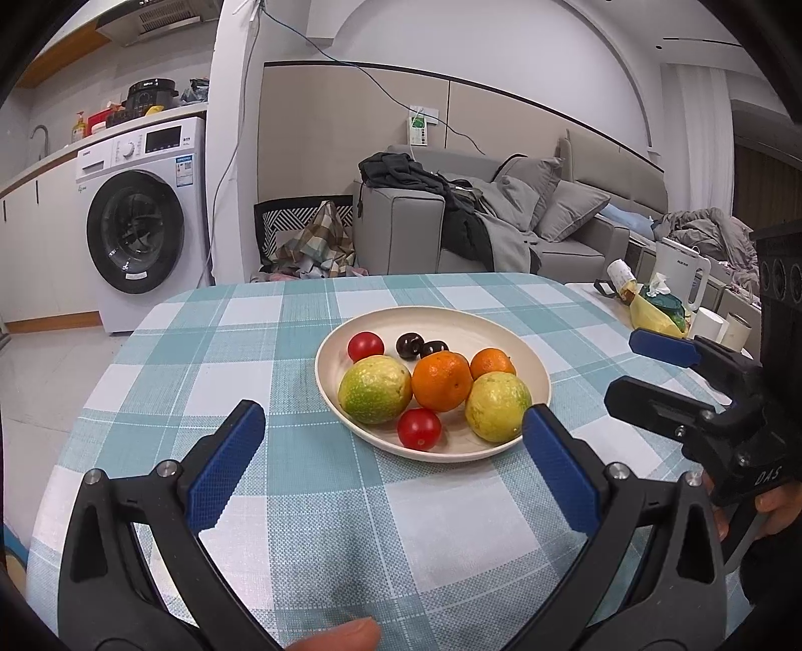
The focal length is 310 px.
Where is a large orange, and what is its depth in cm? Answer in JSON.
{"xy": [441, 376], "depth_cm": 18.6}
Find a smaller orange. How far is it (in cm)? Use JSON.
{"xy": [488, 360], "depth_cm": 23.1}
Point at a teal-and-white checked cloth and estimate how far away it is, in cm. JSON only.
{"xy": [332, 530], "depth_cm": 14.0}
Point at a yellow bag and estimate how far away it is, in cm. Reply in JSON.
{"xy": [644, 315], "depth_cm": 50.4}
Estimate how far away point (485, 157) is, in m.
1.551
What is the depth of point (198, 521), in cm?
5.7
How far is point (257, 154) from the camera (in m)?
1.315
